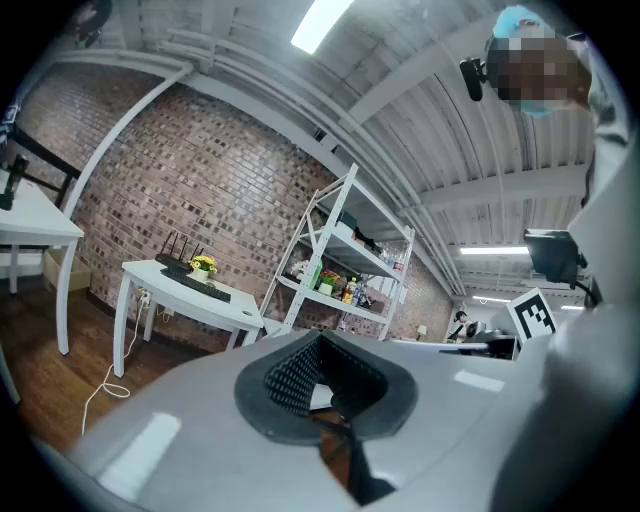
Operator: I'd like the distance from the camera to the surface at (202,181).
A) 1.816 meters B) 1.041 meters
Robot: B
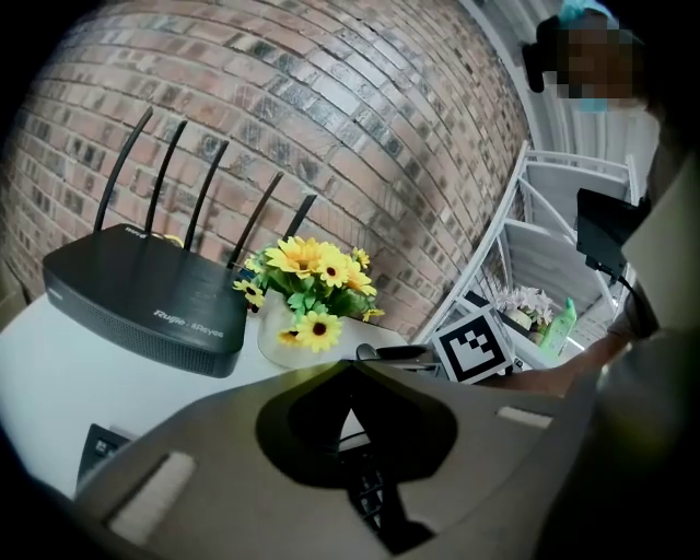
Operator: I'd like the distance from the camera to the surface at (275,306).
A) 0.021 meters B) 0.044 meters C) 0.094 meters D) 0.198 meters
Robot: D
